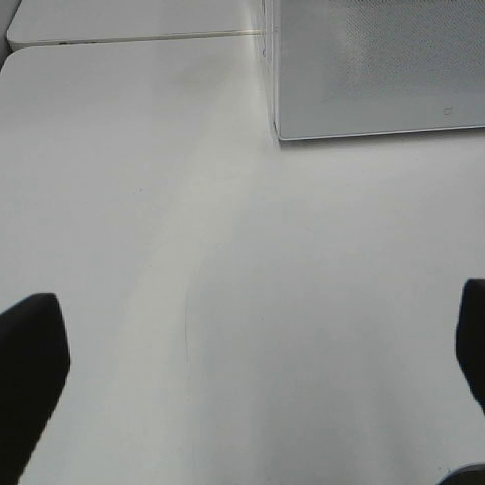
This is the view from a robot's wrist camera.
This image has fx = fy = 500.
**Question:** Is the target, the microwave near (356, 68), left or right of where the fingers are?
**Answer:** Right

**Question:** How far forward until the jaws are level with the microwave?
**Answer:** 15in

